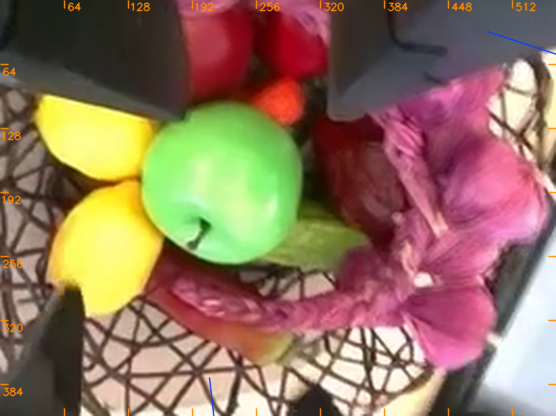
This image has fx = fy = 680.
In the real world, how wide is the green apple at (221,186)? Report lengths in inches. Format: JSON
{"value_in": 3.1}
